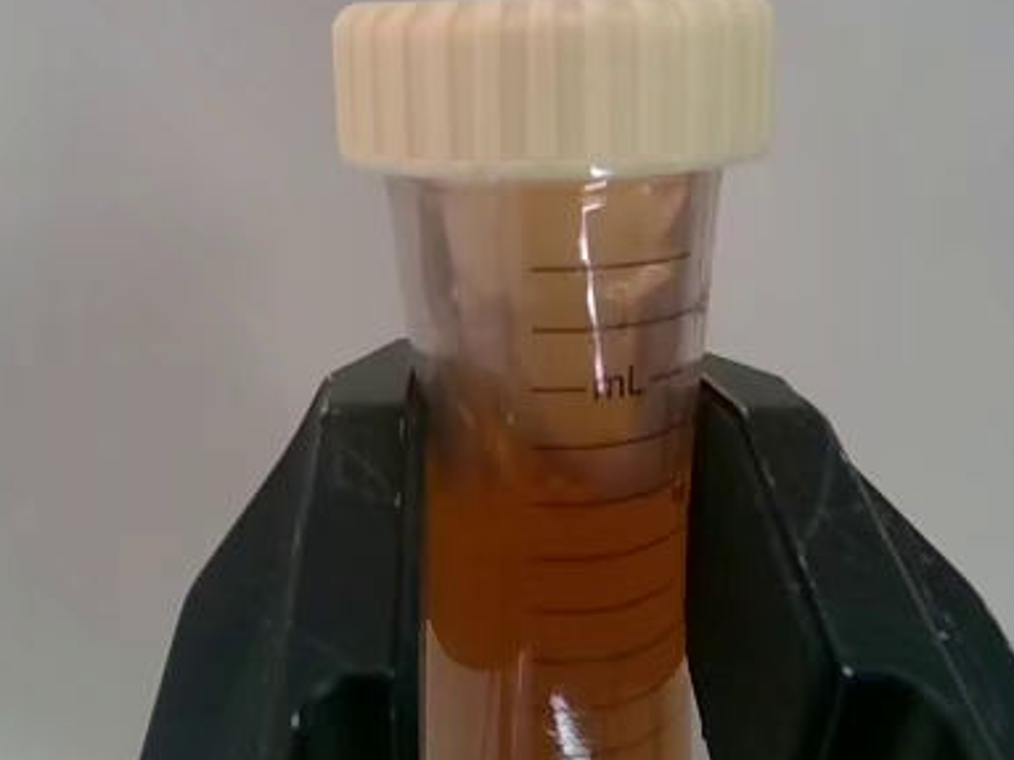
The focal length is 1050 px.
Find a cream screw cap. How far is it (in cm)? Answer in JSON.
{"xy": [559, 83], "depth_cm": 7.0}
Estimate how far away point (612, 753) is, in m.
0.09
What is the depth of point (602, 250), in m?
0.07
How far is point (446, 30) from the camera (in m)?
0.07
